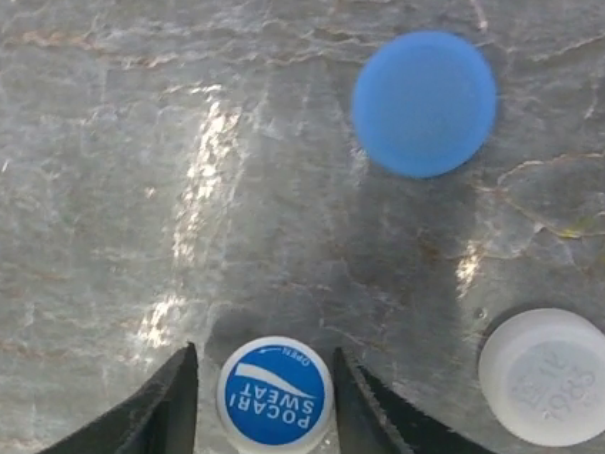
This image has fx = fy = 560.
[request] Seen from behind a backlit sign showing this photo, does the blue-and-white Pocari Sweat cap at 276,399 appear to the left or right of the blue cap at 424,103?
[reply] right
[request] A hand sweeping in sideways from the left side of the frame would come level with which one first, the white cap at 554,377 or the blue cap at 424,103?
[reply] the blue cap
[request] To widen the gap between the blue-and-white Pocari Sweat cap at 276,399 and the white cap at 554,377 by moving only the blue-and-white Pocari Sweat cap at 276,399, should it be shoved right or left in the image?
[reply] left
